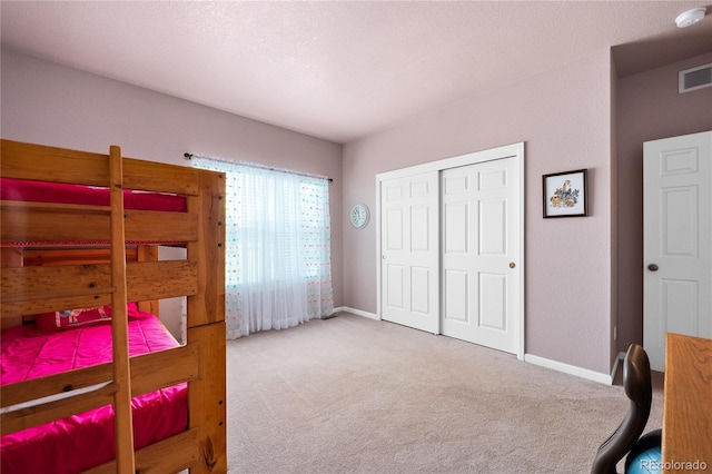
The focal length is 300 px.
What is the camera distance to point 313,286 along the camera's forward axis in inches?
169

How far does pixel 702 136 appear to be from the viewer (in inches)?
91.4

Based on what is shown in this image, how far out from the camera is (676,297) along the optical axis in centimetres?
246

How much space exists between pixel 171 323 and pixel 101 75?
2.46 meters

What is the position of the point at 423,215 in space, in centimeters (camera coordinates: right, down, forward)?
(84, -27, 371)

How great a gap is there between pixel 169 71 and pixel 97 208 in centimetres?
234

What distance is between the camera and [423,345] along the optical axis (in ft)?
10.5

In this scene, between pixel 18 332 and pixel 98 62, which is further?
pixel 98 62

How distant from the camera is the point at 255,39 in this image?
2197mm

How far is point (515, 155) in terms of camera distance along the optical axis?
113 inches

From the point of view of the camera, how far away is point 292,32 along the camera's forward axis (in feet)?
6.98

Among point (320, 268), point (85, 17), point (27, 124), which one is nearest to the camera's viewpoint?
point (85, 17)

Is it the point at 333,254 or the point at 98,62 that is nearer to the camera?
the point at 98,62

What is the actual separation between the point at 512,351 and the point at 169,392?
2900mm

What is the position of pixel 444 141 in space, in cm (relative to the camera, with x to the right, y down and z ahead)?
(102, -110, 344)

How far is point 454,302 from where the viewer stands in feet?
11.2

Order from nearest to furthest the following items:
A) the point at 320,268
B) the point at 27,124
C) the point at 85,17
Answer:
the point at 85,17 → the point at 27,124 → the point at 320,268

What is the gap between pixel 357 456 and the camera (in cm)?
158

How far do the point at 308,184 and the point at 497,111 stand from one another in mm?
2492

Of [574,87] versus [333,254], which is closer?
[574,87]

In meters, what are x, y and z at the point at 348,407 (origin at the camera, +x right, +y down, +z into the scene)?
(-0.05, 1.16, 2.02)

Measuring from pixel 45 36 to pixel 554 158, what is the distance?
4114 mm

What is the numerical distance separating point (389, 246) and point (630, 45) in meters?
2.95
